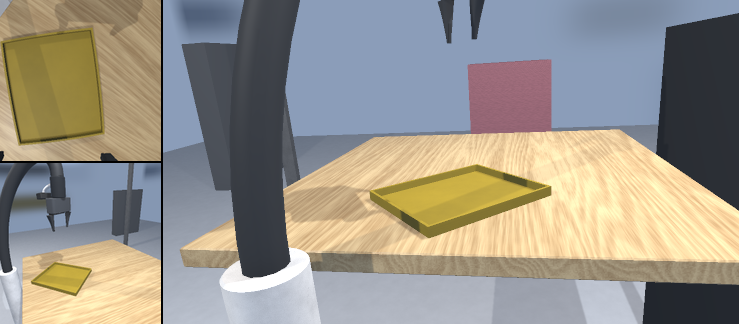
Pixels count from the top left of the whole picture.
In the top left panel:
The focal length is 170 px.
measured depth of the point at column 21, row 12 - 13.7 in.
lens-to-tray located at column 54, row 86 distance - 14.6 in.
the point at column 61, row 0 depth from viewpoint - 14.1 in.
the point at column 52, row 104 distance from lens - 14.7 in.
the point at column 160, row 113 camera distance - 16.6 in.
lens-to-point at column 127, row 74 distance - 15.6 in.
